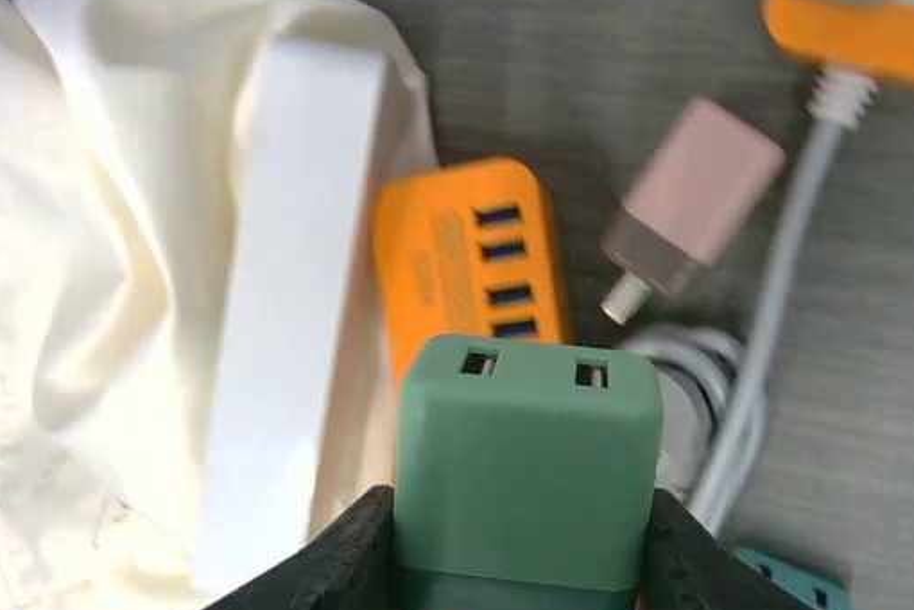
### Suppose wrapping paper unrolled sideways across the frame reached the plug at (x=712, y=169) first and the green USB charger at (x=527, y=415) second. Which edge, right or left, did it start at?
right

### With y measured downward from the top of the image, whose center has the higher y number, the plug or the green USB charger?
the green USB charger

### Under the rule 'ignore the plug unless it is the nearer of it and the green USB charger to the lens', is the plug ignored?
yes

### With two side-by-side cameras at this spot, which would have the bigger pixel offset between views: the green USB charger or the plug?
the green USB charger

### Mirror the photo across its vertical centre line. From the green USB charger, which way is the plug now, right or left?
left

